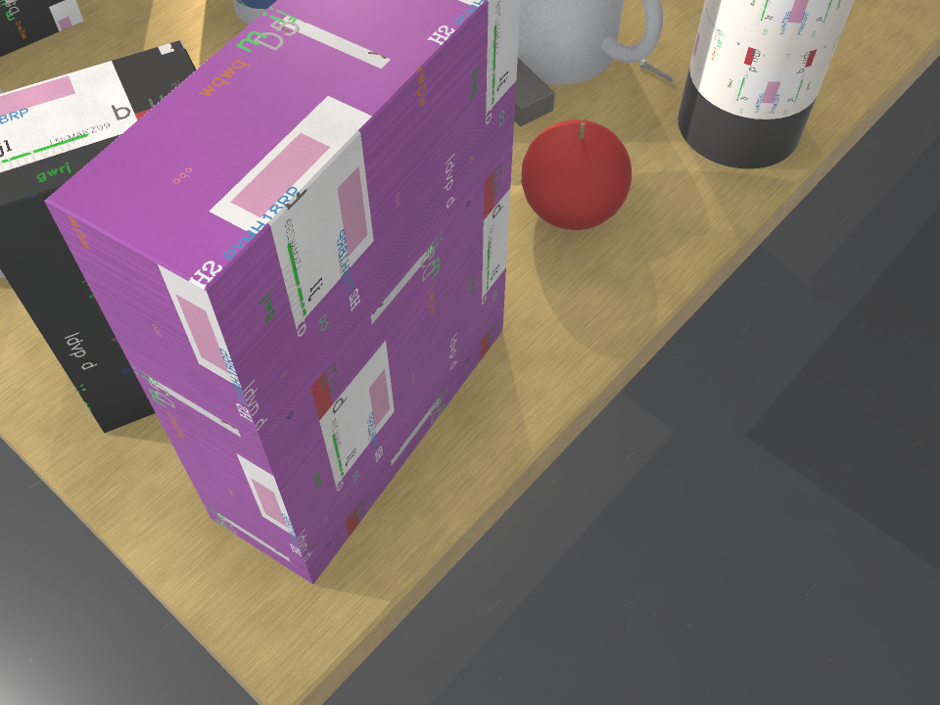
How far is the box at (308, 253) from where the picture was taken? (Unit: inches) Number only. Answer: 12.0
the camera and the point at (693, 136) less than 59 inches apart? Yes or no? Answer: yes
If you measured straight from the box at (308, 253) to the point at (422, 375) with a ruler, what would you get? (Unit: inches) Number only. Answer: 6.0
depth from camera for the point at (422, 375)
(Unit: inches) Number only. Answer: 17.6
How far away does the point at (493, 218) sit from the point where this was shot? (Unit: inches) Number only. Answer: 17.1
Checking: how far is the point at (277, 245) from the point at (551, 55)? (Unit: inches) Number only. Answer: 14.9
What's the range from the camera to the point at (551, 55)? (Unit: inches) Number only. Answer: 24.2
